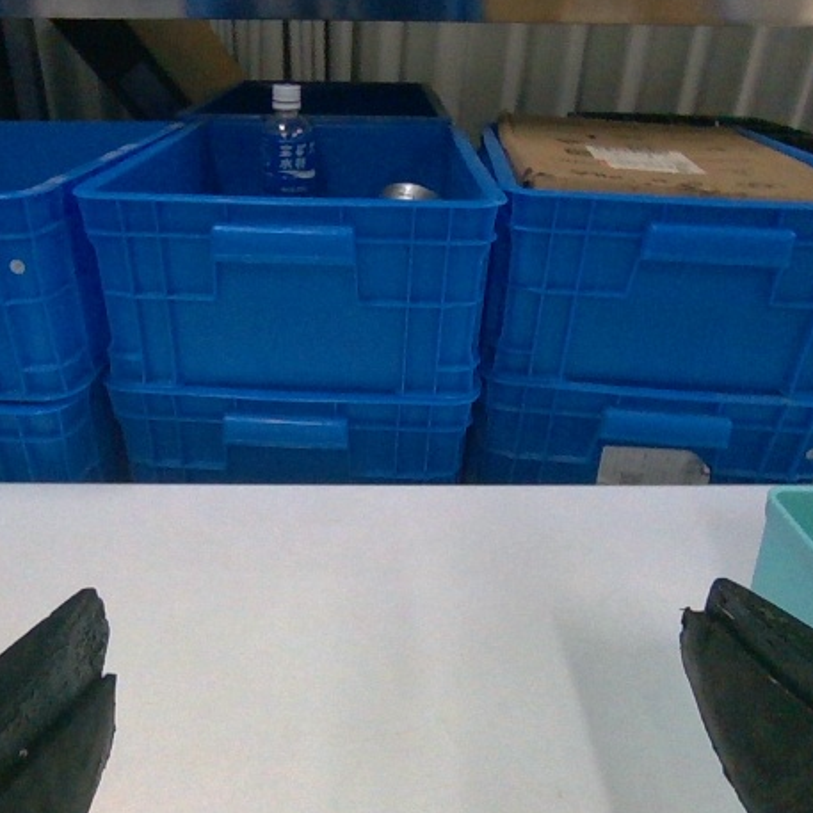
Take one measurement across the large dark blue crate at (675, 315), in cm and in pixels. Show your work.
Actual size ≈ 15.8 cm
Edge pixels: (666, 388), (692, 198)
Size in the image = √((692 − 666)² + (388 − 198)²) = 192 px
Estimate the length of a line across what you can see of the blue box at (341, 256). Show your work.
Actual size ≈ 29.2 cm
Edge pixels: (98, 254), (485, 258)
Size in the image = √((485 − 98)² + (258 − 254)²) = 387 px
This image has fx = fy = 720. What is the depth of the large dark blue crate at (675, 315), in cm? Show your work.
Distance from the camera = focal length × actual size ÷ size in the image = 720 × 15.8 ÷ 192 = 59.2 cm
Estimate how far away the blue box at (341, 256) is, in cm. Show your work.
Distance from the camera = focal length × actual size ÷ size in the image = 720 × 29.2 ÷ 387 = 54.3 cm
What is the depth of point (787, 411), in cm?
60.2
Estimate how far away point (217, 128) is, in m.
0.865
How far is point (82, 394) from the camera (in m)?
0.583
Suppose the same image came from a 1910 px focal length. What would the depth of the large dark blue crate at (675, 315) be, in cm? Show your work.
Distance from the camera = focal length × actual size ÷ size in the image = 1910 × 15.8 ÷ 192 = 157.2 cm
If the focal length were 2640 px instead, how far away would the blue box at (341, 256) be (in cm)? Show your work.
Distance from the camera = focal length × actual size ÷ size in the image = 2640 × 29.2 ÷ 387 = 199.2 cm
